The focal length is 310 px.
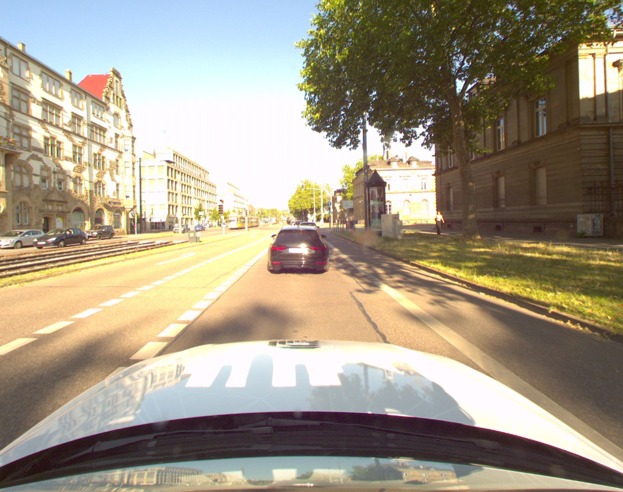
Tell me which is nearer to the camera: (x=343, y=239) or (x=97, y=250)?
(x=97, y=250)

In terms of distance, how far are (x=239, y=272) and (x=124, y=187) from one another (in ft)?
150

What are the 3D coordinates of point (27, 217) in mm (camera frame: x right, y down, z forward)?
(-28254, -2715, 29039)

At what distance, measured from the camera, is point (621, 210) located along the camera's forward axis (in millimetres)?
16185

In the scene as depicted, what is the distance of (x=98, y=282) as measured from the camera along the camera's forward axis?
7.79 meters

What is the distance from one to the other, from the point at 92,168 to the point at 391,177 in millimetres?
47699

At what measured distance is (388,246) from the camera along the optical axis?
1641 cm

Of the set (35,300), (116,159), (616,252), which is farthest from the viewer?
(116,159)

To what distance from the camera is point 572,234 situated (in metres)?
16.8

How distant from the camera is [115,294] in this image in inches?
258

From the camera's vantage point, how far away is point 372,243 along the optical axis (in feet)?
61.3

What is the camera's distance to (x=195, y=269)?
10189 millimetres

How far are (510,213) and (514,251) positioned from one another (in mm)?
11805

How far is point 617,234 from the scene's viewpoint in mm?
14652

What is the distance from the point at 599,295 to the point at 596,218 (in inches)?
498

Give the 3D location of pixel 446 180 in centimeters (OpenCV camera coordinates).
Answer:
(1222, -595, 2940)

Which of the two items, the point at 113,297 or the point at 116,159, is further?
the point at 116,159

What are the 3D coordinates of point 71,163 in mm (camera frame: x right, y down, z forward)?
(-28514, -9613, 34558)

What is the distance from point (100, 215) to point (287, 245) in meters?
43.2

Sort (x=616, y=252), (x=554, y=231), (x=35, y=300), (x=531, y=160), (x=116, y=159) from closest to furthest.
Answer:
(x=35, y=300) < (x=616, y=252) < (x=554, y=231) < (x=531, y=160) < (x=116, y=159)

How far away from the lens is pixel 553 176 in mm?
17680

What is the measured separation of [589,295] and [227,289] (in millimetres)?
6719

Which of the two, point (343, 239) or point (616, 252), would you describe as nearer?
point (616, 252)
